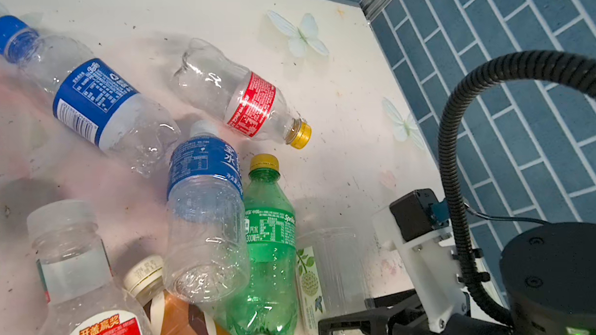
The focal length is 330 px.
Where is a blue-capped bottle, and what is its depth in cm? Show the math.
Position in the image: (97, 102)
Edges: (57, 118), (102, 62)
Size in the image = √((102 - 57)² + (118 - 62)²) = 72 px
True size ≈ 5.4 cm
Depth = focal length · true size / size in the image = 330 · 5.4 / 72 = 24.8 cm
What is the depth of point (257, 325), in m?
0.275
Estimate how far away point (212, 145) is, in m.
0.280
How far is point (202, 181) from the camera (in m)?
0.254
